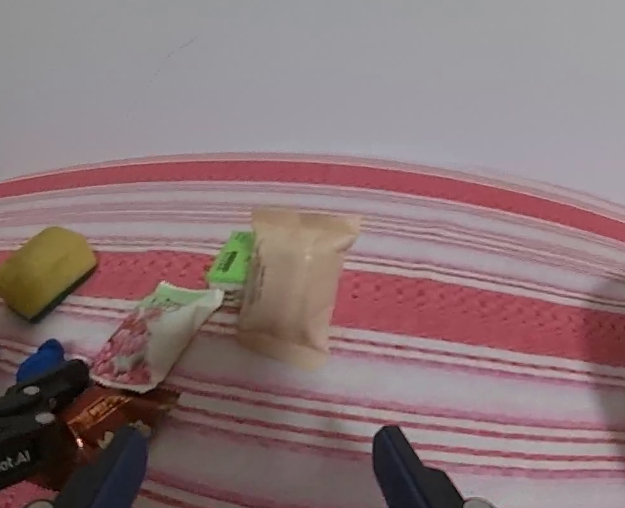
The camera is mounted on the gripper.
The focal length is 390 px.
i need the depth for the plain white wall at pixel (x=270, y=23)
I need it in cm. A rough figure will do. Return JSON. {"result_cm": 34}
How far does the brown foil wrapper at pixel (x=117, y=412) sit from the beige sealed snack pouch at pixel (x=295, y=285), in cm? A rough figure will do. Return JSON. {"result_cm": 9}
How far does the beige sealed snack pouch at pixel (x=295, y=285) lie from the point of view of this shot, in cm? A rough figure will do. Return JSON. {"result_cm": 17}
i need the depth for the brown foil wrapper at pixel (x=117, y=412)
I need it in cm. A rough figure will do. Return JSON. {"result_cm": 14}
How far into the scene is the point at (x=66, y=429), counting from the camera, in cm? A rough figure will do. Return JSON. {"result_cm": 12}
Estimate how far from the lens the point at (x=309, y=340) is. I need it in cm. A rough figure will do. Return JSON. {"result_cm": 18}
